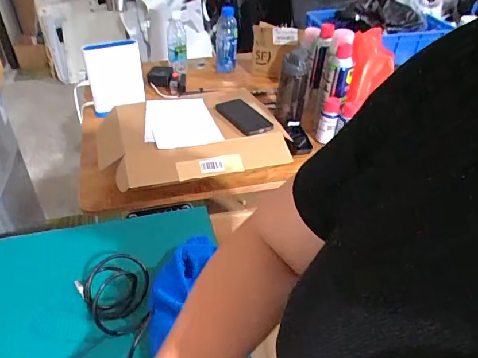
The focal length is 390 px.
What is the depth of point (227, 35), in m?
1.230
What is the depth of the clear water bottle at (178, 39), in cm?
123.4
